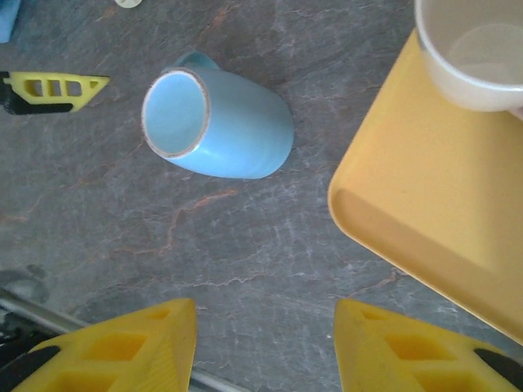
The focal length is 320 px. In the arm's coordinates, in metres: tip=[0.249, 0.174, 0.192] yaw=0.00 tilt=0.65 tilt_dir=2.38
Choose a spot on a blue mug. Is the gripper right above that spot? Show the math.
Blue mug: at (213, 122)
Where the gripper would land: (374, 235)
Gap right in the image ~ -0.077 m
Gap up in the image ~ 0.076 m
Image right, in the arm's axes = (cos(yaw), sin(yaw)) = (cos(0.00), sin(0.00)) = (1.000, 0.000)
Image up, in the arm's axes = (-sin(yaw), cos(yaw)) = (0.000, 1.000)
Move = gap right * image right + gap up * image up = -0.077 * (1.000, 0.000) + 0.076 * (0.000, 1.000) = (-0.077, 0.076) m
New position = tip + move = (0.249, 0.174) + (-0.077, 0.076) = (0.172, 0.250) m
Distance to move = sqrt((-0.077)**2 + 0.076**2) = 0.108 m
Lined up (within 0.02 m)? 0.108 >= 0.02, so no
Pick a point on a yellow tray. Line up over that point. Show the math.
Yellow tray: at (426, 191)
Where the gripper would land: (374, 235)
Gap right in the image ~ 0.035 m
Gap up in the image ~ 0.034 m
Image right, in the arm's axes = (cos(yaw), sin(yaw)) = (cos(0.00), sin(0.00)) = (1.000, 0.000)
Image up, in the arm's axes = (-sin(yaw), cos(yaw)) = (0.000, 1.000)
Move = gap right * image right + gap up * image up = 0.035 * (1.000, 0.000) + 0.034 * (0.000, 1.000) = (0.035, 0.034) m
New position = tip + move = (0.249, 0.174) + (0.035, 0.034) = (0.284, 0.208) m
Distance to move = sqrt(0.035**2 + 0.034**2) = 0.049 m
Lined up to begin with (within 0.02 m)? 0.049 >= 0.02, so no
